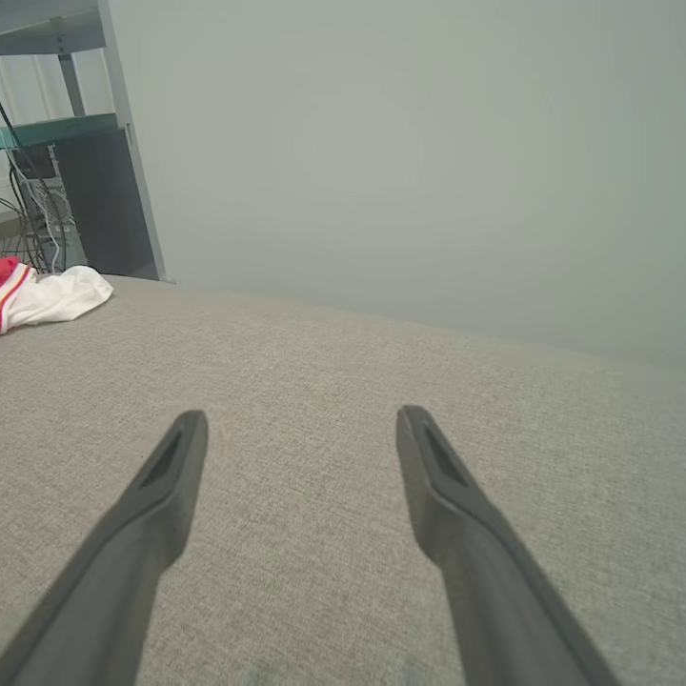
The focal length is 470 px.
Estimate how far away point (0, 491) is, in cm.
22.6
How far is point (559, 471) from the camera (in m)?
0.210
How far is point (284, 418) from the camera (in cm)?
25.7
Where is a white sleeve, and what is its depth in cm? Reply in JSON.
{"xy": [55, 296], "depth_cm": 42.8}
